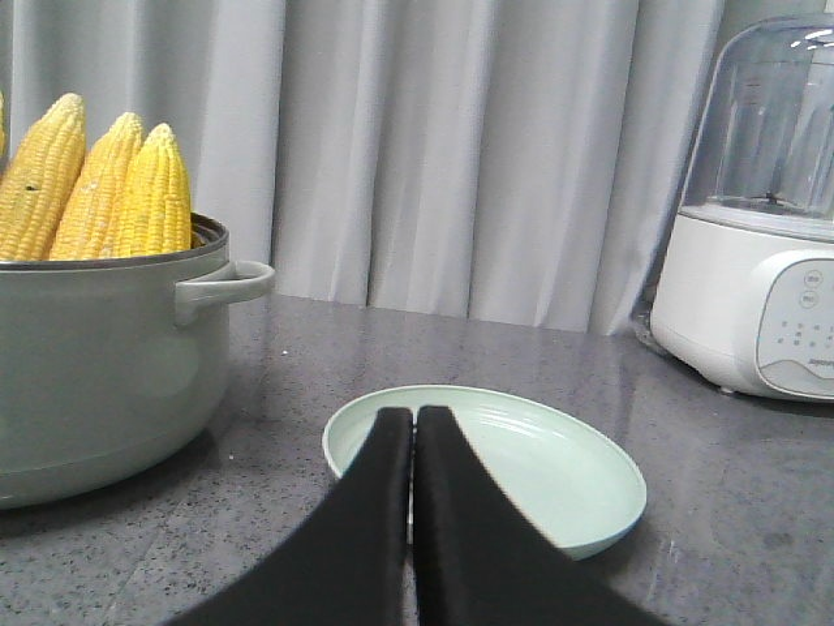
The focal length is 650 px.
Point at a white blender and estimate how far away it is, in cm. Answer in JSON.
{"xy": [743, 309], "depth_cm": 61.4}
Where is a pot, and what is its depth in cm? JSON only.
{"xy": [114, 344], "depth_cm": 32.0}
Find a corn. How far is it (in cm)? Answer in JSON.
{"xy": [94, 201], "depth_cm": 43.6}
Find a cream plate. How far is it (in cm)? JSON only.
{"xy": [571, 481], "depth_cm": 41.6}
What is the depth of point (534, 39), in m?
0.760
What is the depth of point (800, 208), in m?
0.667
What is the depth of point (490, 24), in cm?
72.7
